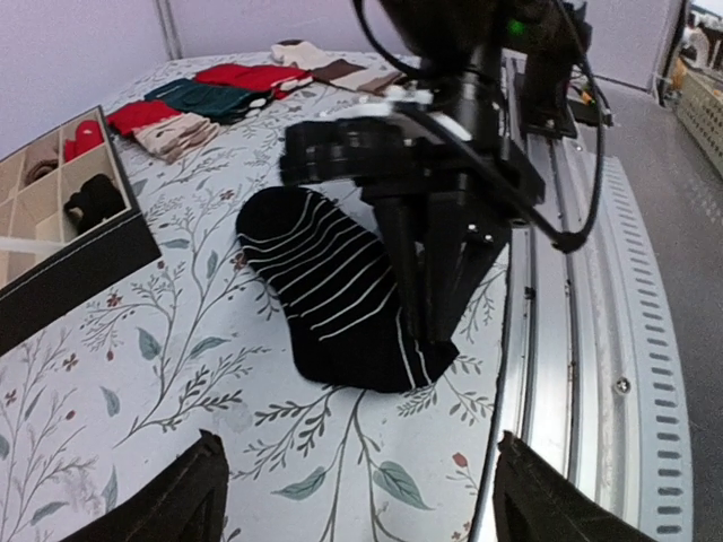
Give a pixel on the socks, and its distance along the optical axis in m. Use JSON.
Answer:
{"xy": [322, 282], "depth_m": 0.242}

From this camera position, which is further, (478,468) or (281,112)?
(281,112)

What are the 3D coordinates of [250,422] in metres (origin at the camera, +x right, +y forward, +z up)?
(-0.057, 0.188, -0.083)

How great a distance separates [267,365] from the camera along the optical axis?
0.21 metres

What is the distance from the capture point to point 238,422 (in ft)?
0.62

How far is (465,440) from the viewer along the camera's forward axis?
177mm

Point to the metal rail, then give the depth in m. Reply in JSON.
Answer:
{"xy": [565, 340], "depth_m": 0.212}

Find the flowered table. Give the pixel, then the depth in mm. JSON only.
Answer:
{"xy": [136, 384], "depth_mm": 203}

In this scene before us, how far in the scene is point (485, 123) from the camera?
198mm

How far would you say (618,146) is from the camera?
0.37m

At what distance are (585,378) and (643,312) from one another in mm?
78

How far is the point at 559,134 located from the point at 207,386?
0.42 m

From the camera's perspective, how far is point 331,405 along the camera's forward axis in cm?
19.4

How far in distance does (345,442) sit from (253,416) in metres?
0.05

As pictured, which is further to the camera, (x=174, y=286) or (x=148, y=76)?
(x=148, y=76)

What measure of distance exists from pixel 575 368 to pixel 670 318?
3.82 inches

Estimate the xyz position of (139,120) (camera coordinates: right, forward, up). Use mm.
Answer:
(-293, 434, 195)

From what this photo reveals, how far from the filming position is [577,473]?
156 mm

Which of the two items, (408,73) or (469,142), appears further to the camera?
(408,73)

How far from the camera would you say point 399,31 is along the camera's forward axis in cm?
18.3
